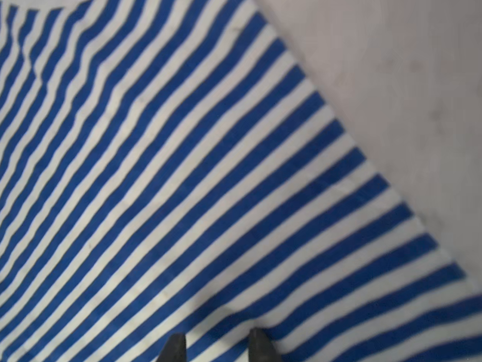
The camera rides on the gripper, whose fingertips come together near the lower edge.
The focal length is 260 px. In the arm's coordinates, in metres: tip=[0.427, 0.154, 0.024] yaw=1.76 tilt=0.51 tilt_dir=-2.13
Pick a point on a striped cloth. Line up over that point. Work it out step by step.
Striped cloth: pixel (113, 184)
Where the gripper would land: (220, 333)
Offset right in the picture ≈ -0.047 m
Offset up in the picture ≈ 0.053 m
Picture right, in the arm's axes = (cos(yaw), sin(yaw)) = (cos(1.76), sin(1.76)) = (-0.188, 0.982)
Picture up, in the arm's axes = (-sin(yaw), cos(yaw)) = (-0.982, -0.188)
Move = offset right × picture right + offset up × picture up = -0.047 × (-0.188, 0.982) + 0.053 × (-0.982, -0.188) = (-0.043, -0.056) m
Goal = tip + move = (0.427, 0.154) + (-0.043, -0.056) = (0.384, 0.098) m
Distance to move = √((-0.043)² + (-0.056)²) = 0.071 m
Lined up already (within 0.02 m)? 0.071 ≥ 0.02, so no
